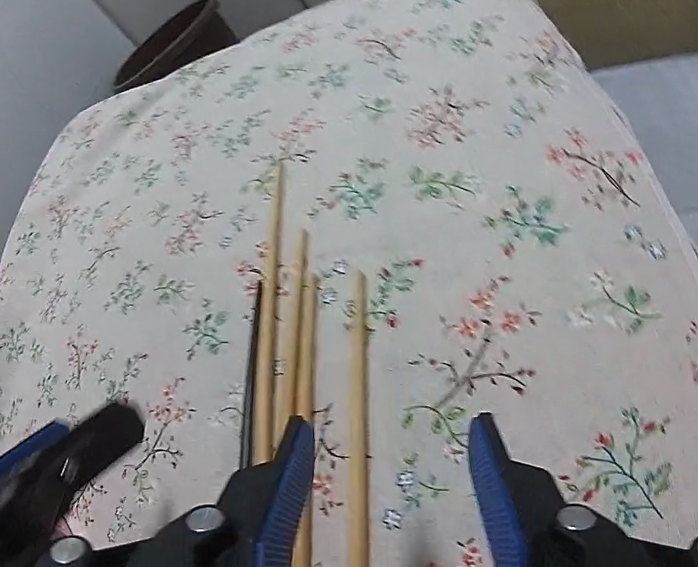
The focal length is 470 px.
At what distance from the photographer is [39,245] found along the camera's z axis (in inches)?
18.59

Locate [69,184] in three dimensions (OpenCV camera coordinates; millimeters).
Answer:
(-340, -124, 495)

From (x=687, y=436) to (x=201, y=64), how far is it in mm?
568

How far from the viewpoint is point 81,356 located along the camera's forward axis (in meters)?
0.352

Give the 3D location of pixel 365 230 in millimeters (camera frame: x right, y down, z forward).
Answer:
(9, -30, 271)

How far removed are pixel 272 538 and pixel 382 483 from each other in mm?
130

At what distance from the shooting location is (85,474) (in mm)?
129

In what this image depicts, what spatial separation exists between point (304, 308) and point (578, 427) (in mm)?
158

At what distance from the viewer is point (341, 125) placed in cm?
32.7

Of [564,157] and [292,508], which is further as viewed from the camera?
[564,157]

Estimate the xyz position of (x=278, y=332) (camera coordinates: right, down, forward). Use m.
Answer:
(-0.040, 0.028, 0.266)

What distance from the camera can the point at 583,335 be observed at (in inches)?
7.27

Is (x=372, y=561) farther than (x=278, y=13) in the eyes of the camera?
No

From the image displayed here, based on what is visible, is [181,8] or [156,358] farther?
[181,8]

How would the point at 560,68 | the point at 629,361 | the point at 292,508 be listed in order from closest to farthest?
the point at 292,508 → the point at 629,361 → the point at 560,68

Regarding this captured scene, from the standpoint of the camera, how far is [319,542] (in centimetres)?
19.5

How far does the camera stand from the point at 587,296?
0.192m

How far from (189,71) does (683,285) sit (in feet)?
1.763

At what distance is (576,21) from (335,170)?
2.444 ft

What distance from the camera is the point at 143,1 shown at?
0.866 meters

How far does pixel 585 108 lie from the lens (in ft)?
0.792

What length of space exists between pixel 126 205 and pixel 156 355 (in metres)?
0.190

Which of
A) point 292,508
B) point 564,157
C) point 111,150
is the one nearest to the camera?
point 292,508
